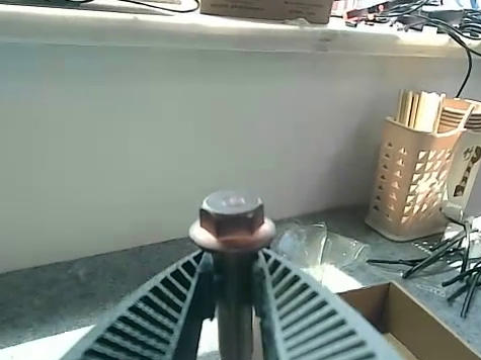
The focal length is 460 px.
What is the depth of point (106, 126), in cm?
48.2
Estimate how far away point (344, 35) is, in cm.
54.8
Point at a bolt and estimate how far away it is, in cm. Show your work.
Pixel: (232, 232)
Endpoints: (199, 215), (263, 215)
Apparent span = 263 − 199 = 64 px
Actual span ≈ 1.5 cm
Depth = focal length × actual span ÷ apparent span = 460 × 1.5 ÷ 64 = 10.8 cm
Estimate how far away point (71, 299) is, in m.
0.46
